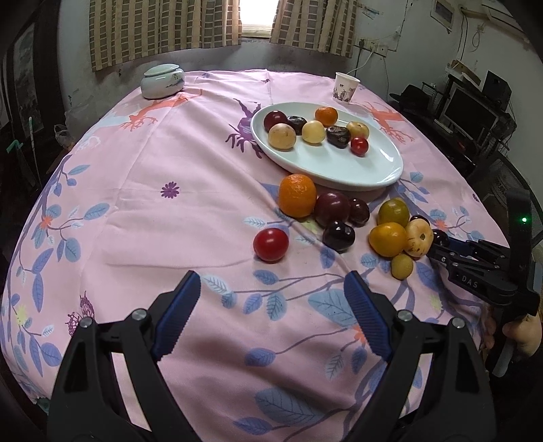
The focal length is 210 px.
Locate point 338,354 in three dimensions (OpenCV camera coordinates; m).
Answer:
(0.051, 0.104, 0.126)

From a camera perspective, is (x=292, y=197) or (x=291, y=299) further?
(x=292, y=197)

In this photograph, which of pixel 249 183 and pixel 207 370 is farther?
pixel 249 183

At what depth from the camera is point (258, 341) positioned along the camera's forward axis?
0.454 feet

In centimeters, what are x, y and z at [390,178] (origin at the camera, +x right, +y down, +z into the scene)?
(17.0, -5.3, 26.0)

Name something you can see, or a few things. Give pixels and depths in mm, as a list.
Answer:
- paper cup (346, 87): 463 mm
- red tomato (270, 245): 179 mm
- lidded ceramic jar (162, 81): 421 mm
- white oval plate (339, 170): 286 mm

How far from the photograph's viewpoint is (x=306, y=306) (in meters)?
0.164

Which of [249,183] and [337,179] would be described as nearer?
[337,179]

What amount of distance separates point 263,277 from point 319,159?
197mm

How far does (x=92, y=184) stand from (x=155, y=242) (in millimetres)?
173

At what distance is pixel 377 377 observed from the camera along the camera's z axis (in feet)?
0.363

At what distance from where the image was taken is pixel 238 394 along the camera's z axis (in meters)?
0.105

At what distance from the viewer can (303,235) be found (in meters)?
0.210

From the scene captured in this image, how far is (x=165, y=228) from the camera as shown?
0.660ft

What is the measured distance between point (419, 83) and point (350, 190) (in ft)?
5.121

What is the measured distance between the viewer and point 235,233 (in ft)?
0.681

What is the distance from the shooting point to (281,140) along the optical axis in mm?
282

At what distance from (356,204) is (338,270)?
0.260 feet
